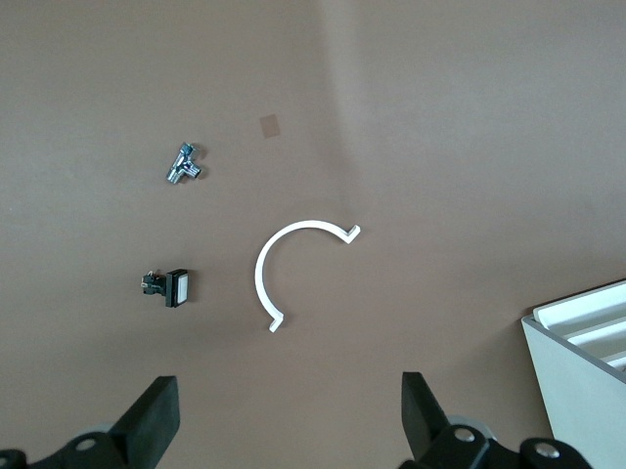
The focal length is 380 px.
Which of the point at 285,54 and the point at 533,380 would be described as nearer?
the point at 285,54

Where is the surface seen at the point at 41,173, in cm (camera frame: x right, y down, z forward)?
(-39.2, -9.3, 53.6)

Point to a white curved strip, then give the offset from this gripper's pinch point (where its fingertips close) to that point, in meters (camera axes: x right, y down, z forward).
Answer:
[275, 242], offset (-0.049, -0.056, 0.391)

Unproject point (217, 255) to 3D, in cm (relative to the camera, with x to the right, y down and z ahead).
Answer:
(-14.4, 2.5, 55.6)

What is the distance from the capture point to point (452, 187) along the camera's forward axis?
54.9cm

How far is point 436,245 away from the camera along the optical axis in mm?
560

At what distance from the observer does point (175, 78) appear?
52.3 centimetres

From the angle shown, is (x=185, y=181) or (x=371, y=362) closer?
(x=185, y=181)

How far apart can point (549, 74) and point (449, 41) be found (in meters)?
0.151

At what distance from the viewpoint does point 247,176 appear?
1.778 ft

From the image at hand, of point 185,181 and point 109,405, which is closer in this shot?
point 185,181

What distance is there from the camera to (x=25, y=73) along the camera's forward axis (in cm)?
51.8

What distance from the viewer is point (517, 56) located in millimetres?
527

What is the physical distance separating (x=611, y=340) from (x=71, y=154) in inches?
30.48

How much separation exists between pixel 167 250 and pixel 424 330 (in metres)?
0.402

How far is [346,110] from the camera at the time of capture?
0.533 m

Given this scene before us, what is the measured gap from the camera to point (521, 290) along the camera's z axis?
572mm

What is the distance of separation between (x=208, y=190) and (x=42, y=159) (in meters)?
0.239
